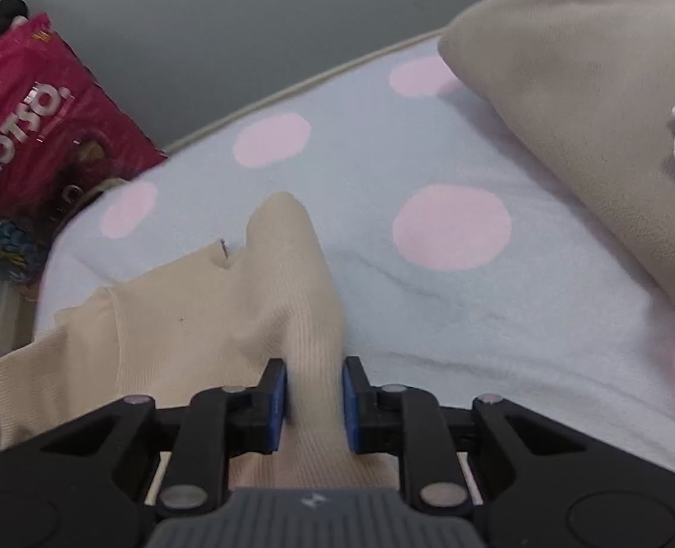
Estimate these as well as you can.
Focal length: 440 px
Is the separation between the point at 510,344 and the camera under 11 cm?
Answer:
No
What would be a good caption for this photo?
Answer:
A gripper pinches a beige ribbed cloth above a polka-dot sheet.
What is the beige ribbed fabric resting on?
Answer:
It is resting on a pale sheet with pink dots.
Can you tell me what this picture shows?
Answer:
A black two-fingered gripper is holding up a fold of beige ribbed fabric over a pale sheet with pink dots, with a taupe fleecy item and a magenta bag nearby.
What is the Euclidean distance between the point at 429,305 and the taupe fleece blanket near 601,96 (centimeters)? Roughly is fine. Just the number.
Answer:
16
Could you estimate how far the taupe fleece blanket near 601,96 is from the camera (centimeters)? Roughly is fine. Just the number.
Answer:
21
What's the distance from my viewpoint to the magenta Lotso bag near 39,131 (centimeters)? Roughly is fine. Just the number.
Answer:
75
